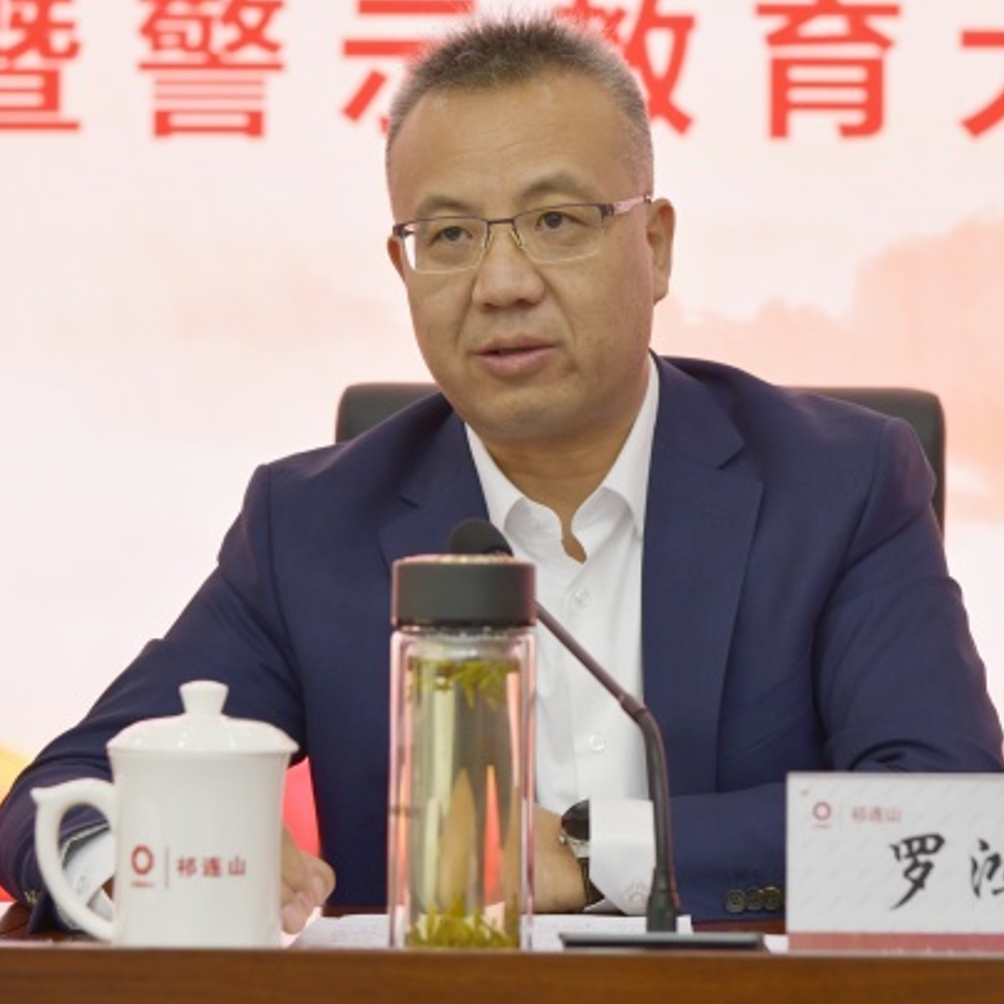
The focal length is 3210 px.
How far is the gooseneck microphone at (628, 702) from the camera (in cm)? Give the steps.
Opposite edges: (482, 518), (650, 935)
Actual span parallel to the image plane: about 23.2 cm
Apparent span = sqrt((650 - 482)^2 + (935 - 518)^2) = 450 px
Depth = focal length * actual span / apparent span = 3210 * 23.2 / 450 = 165.5 cm
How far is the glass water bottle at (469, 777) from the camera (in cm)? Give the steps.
Opposite edges: (462, 556), (455, 951)
Actual span parallel to the image plane: about 18.9 cm
Apparent span = sqrt((462 - 455)^2 + (951 - 556)^2) = 395 px
Depth = focal length * actual span / apparent span = 3210 * 18.9 / 395 = 153.6 cm
